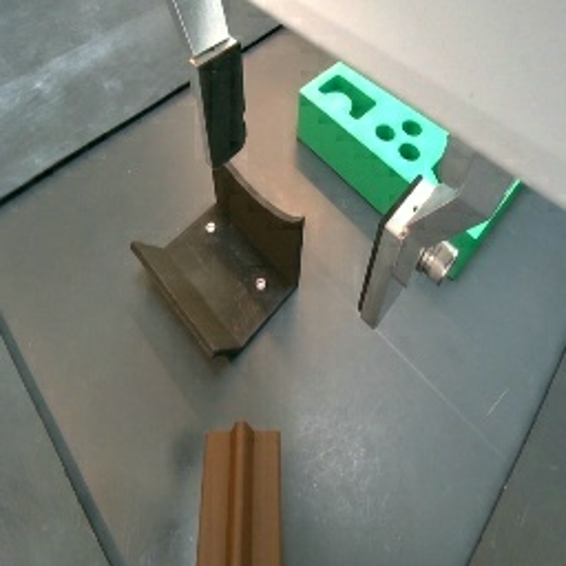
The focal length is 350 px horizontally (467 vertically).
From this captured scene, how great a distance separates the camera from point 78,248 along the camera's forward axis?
0.36 metres

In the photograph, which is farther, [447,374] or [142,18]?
[142,18]

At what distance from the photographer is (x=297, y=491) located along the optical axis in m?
0.26

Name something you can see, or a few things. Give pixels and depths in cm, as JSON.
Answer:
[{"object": "green board", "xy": [374, 133], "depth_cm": 37.1}, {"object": "dark fixture", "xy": [222, 277], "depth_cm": 33.9}]

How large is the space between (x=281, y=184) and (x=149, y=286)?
0.565ft

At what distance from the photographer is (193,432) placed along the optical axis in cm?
28.2

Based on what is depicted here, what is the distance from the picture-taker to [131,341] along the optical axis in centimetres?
31.6

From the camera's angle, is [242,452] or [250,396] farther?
[250,396]

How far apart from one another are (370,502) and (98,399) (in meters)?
0.23

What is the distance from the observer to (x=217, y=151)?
0.18 m

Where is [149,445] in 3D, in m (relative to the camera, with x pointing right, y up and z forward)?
(-0.103, -0.099, 0.277)

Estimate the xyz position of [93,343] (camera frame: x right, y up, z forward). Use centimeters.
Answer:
(-16.8, -4.2, 31.5)

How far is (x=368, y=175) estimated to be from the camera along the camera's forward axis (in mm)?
376

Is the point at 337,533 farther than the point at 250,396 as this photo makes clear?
No

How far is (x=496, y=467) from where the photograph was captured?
0.27m

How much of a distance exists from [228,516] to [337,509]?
8.6cm

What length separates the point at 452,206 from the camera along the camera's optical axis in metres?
0.09

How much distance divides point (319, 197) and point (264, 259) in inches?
3.82
